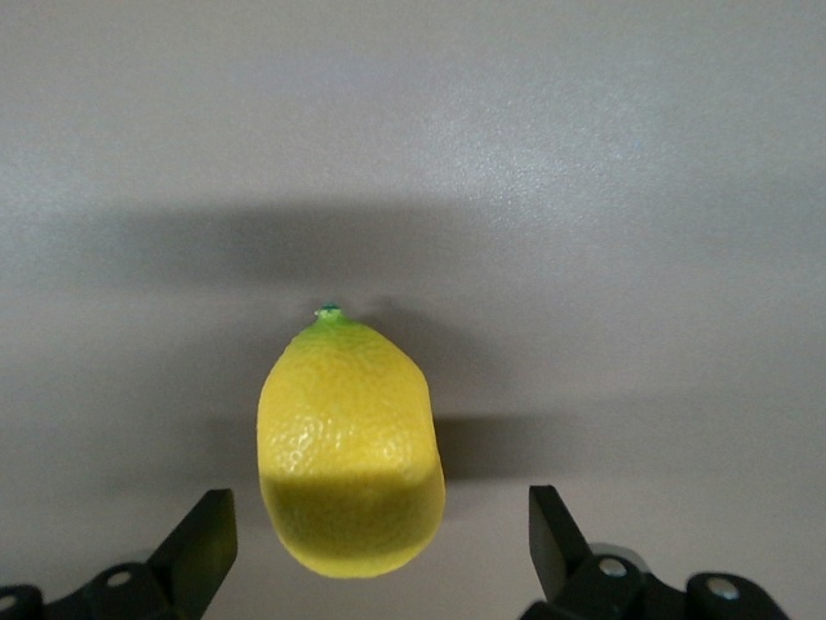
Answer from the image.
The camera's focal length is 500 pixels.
Input: How far must I translate sideways so my jaws align with the lemon?
Output: 0.9 centimetres left.
Input: quick one: wrist camera frame, up or down for the fingers to point at the lemon
Output: Up.
